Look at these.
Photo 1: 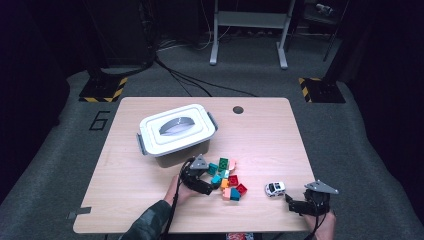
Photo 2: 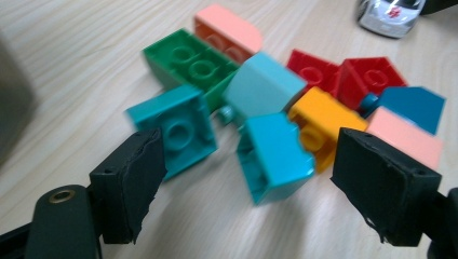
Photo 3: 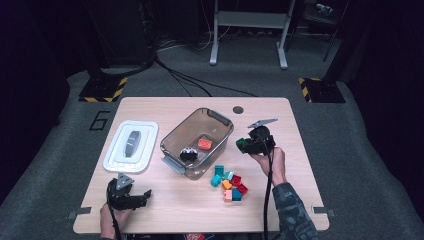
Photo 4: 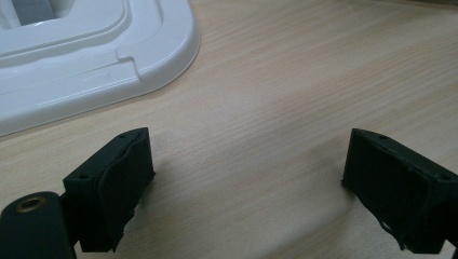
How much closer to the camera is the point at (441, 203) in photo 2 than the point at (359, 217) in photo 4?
39 mm
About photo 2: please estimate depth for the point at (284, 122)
106 mm
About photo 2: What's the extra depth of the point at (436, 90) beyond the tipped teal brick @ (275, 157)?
80 mm
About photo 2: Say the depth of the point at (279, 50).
181 mm
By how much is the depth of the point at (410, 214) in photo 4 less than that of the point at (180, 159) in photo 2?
53 mm
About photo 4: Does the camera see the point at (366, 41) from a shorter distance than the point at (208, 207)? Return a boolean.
false
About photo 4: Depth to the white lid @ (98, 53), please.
127 mm
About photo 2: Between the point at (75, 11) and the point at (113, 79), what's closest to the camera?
the point at (113, 79)
